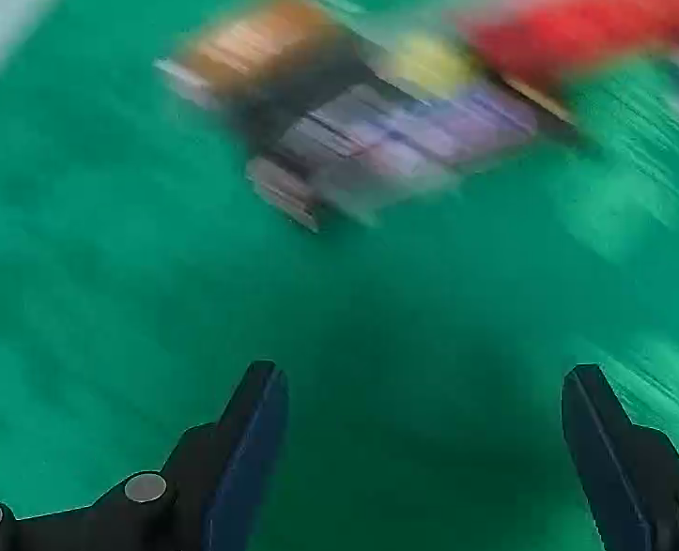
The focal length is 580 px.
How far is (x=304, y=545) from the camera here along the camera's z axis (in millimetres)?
149

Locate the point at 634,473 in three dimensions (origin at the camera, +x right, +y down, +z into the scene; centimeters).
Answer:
(4.3, 3.1, 7.6)

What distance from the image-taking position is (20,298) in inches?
8.00

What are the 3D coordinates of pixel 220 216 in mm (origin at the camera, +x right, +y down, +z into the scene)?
(-42, -20, 197)

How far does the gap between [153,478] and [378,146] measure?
132 mm

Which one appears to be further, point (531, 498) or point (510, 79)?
point (510, 79)

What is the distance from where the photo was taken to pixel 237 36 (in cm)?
21.9

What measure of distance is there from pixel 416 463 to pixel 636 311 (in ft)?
0.26

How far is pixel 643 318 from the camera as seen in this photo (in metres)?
0.15

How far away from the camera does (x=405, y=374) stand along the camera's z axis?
0.16 m

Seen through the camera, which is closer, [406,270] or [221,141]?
[406,270]

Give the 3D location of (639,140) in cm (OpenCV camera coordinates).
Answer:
(10.2, -4.6, 17.5)

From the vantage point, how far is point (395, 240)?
0.588 ft

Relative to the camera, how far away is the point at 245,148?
20.3 centimetres

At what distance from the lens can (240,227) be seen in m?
0.19

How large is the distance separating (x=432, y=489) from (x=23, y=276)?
0.563ft

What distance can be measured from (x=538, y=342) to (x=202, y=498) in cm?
11.0

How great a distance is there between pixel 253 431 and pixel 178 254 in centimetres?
11.0

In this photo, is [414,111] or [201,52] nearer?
[414,111]

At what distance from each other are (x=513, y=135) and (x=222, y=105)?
0.361ft

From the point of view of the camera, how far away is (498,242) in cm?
17.2

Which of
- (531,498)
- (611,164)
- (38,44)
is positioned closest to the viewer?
(531,498)

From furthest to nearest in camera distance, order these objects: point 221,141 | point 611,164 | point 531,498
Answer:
1. point 221,141
2. point 611,164
3. point 531,498
